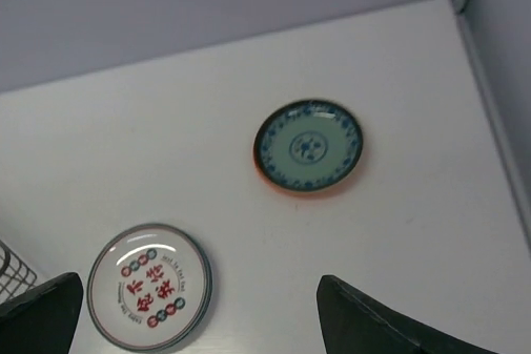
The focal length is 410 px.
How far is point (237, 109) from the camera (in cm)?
65.7
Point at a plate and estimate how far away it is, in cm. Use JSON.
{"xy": [148, 286], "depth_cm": 59.0}
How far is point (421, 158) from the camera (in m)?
0.56
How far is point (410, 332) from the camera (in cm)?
9.2
